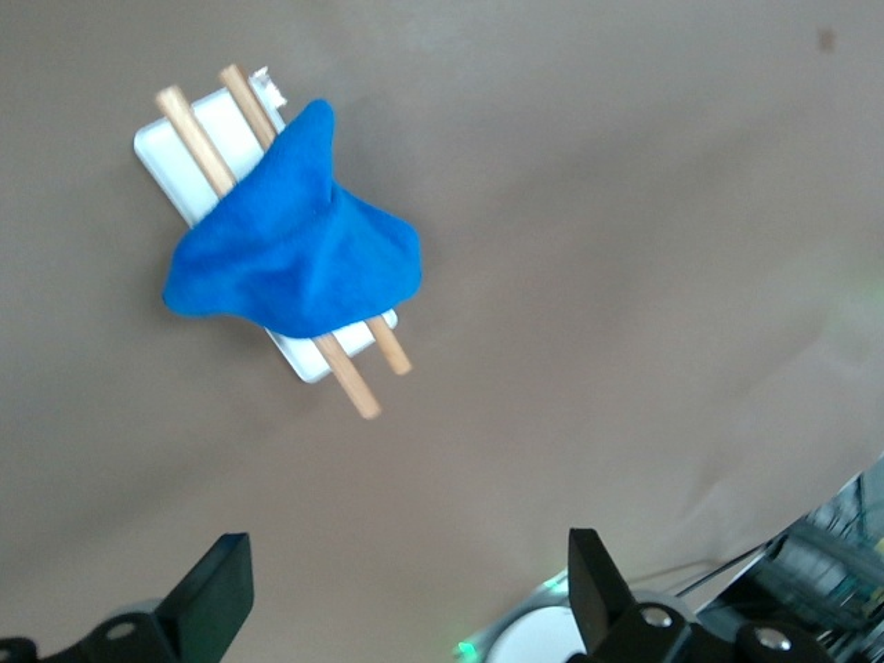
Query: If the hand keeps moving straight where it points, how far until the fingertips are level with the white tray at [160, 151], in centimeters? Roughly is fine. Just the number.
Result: 26
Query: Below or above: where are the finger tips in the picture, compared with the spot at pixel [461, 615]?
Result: above
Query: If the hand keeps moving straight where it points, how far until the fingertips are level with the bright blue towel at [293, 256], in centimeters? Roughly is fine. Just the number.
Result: 17
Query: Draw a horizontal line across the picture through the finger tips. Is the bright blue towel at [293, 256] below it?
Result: no
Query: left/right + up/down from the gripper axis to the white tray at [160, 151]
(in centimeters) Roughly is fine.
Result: left 21, up 18
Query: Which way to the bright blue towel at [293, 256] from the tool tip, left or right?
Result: left
